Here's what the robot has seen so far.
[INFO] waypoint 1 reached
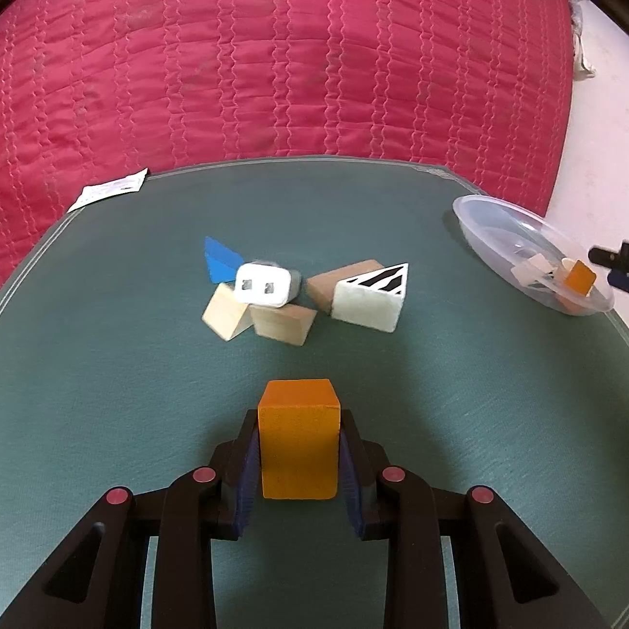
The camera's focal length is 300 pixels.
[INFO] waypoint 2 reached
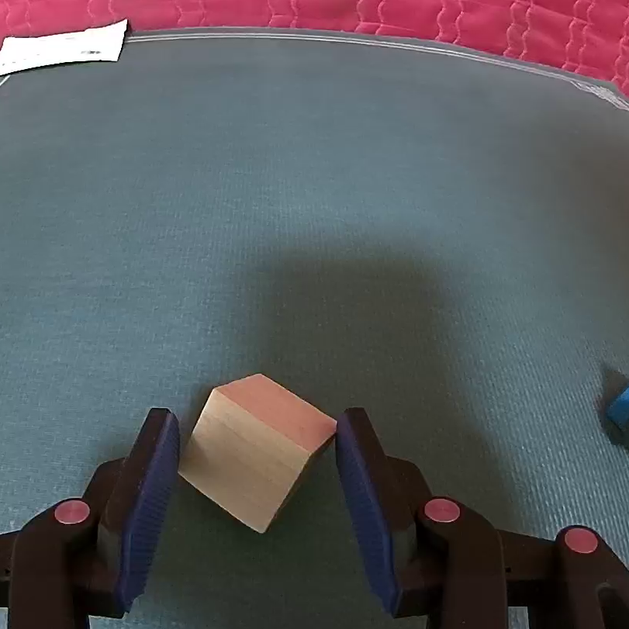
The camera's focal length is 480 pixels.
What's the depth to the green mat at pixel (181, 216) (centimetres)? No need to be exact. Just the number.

22

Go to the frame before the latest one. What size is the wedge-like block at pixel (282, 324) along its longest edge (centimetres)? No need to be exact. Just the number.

4

